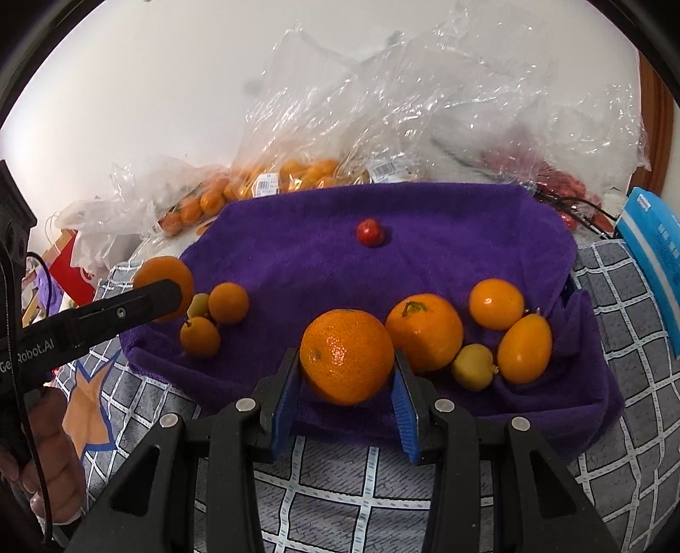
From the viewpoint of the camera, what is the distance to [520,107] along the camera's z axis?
142mm

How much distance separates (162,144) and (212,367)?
488mm

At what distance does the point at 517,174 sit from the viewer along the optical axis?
201 mm

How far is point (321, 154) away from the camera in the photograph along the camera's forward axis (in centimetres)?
29.8

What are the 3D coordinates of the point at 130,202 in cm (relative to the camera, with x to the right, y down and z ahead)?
(-29.0, -11.8, 25.1)

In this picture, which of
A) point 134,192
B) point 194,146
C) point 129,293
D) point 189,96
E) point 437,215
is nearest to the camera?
point 129,293

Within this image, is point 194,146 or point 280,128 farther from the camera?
point 194,146

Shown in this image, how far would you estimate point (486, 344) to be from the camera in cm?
14.1

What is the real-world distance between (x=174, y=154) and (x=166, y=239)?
19.4 cm

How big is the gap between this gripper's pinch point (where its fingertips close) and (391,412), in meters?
0.04

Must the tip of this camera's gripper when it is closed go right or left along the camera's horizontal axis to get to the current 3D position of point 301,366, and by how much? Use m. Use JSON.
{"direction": "left", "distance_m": 0.020}

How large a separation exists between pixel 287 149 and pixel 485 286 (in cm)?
28.6

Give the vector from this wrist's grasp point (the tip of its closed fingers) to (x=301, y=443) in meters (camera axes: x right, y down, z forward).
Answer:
(-0.026, 0.052, 0.003)

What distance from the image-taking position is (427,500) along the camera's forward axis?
0.10 meters

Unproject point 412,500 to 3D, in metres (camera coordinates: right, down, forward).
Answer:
(0.035, 0.108, 0.100)

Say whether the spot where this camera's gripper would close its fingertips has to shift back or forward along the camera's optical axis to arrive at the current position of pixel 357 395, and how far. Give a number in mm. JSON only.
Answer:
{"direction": "back", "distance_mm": 31}

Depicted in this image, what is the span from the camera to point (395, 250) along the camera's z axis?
215 mm

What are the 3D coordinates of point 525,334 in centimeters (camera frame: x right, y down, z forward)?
(9.7, 2.4, 11.5)

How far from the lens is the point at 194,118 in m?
0.34

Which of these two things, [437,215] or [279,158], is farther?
[279,158]

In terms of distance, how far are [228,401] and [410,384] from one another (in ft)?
0.33

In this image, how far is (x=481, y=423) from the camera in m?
0.07

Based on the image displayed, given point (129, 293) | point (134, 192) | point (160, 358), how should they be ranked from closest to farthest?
point (129, 293), point (160, 358), point (134, 192)

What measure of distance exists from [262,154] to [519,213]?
1.025 ft

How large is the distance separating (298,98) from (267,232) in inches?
7.03

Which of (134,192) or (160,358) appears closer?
(160,358)

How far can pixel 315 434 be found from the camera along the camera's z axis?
0.13 metres
